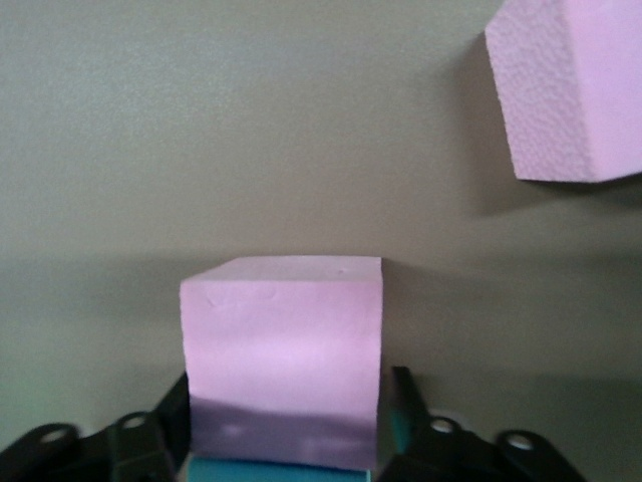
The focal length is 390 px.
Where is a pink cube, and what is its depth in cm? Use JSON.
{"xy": [284, 347], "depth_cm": 11.9}
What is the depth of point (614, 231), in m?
0.15
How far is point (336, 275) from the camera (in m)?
0.12
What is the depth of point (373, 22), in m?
0.15
